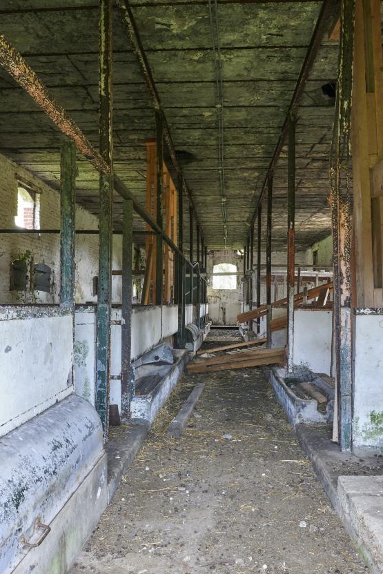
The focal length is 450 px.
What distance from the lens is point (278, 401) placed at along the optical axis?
5612 mm

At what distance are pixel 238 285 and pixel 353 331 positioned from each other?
22352 mm

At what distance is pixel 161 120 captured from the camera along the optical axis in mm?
7206

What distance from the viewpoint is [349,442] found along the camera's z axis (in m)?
3.28

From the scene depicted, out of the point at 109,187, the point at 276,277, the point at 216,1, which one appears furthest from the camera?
the point at 276,277

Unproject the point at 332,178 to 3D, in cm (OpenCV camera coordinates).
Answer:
(113, -87, 364)

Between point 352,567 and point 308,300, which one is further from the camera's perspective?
point 308,300

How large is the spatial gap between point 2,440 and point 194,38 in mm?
5034

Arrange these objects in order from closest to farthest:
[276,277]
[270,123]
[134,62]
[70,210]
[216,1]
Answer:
[70,210] < [216,1] < [134,62] < [270,123] < [276,277]

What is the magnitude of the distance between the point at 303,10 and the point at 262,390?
4694 millimetres

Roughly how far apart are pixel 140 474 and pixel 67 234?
5.96 ft

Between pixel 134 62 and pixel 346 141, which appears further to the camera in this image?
pixel 134 62

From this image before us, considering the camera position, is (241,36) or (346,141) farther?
(241,36)

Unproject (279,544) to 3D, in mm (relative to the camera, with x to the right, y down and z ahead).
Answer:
(450, 1327, 2329)

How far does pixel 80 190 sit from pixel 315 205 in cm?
733

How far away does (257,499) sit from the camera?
2879 millimetres

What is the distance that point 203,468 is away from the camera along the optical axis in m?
3.38

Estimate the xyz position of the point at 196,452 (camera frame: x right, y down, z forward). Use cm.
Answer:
(4, 138, 375)

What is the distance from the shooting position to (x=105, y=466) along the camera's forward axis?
2590 mm

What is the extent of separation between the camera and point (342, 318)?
3.35 meters

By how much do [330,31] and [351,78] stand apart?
194 centimetres

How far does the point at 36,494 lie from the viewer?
1641mm

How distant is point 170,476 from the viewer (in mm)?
3223
